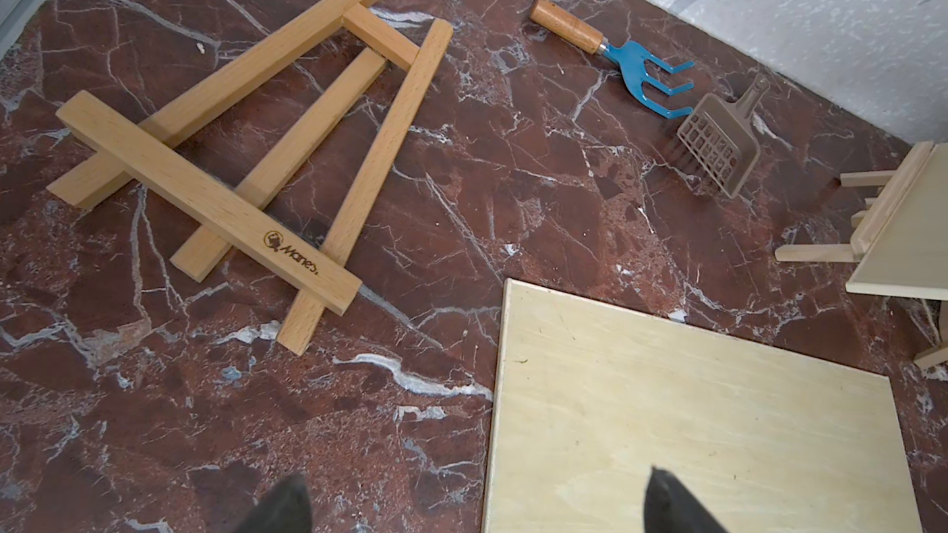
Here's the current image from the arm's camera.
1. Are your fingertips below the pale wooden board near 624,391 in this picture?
yes
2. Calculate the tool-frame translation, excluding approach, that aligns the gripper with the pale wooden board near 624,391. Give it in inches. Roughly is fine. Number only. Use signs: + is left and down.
[-5, 7]
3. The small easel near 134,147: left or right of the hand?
left
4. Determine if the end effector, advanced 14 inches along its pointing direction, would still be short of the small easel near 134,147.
no
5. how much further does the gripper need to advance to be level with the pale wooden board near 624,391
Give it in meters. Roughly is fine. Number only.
0.22
